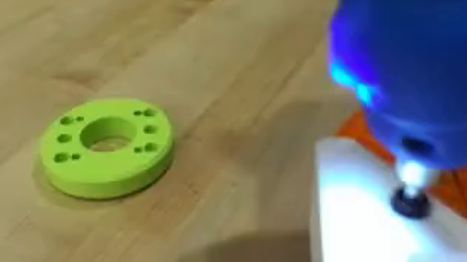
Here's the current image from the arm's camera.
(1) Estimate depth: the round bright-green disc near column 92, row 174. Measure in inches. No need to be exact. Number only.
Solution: 14
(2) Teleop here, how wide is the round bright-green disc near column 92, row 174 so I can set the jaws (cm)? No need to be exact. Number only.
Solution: 9
